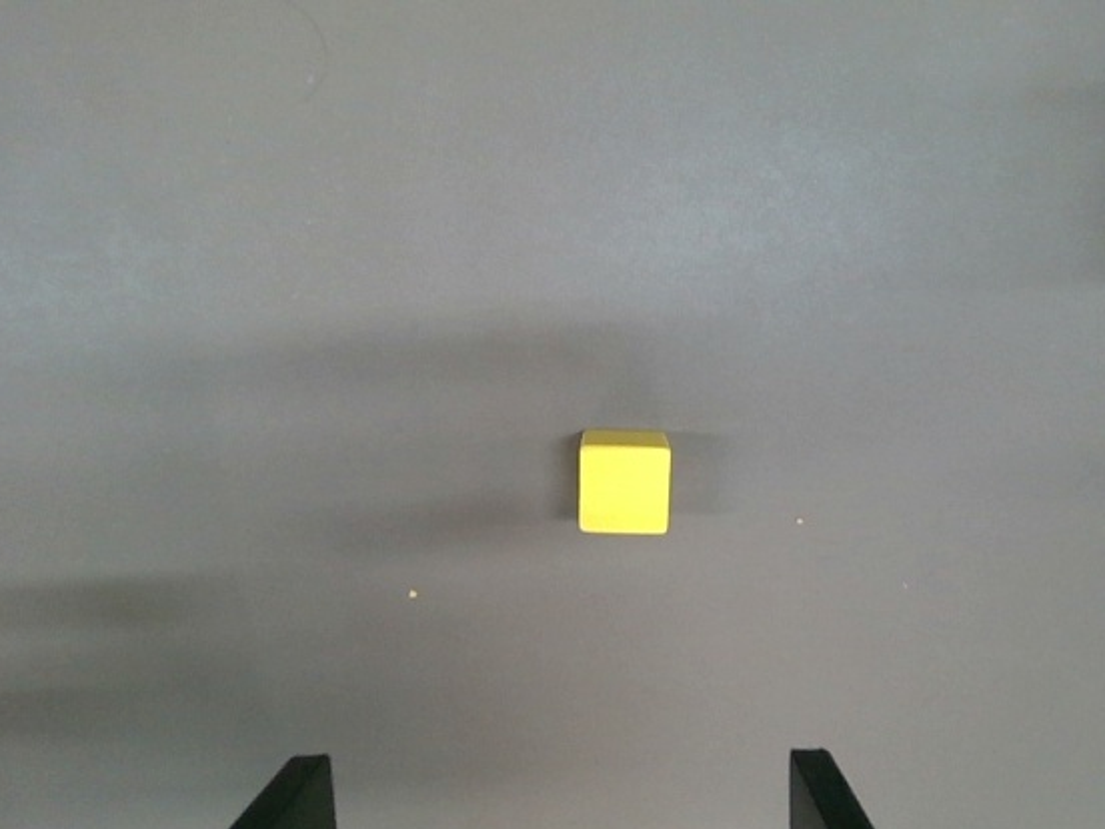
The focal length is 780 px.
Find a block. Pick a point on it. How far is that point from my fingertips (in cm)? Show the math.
Where the fingertips would meet: at (562, 765), depth ≈ 16.4 cm
Block: at (627, 483), depth ≈ 42.4 cm
Forward = object depth - fingertip depth = 42.4 - 16.4 = 26.0 cm
Right of the fingertips ≈ 1.9 cm
Down from the fingertips ≈ -6.0 cm
Straight-line distance = √(forward² + right² + down²) = √(26.0² + 1.9² + (-6.0)²) = 26.8 cm
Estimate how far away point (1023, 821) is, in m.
0.537
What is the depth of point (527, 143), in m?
0.424
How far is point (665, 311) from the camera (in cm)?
44.7
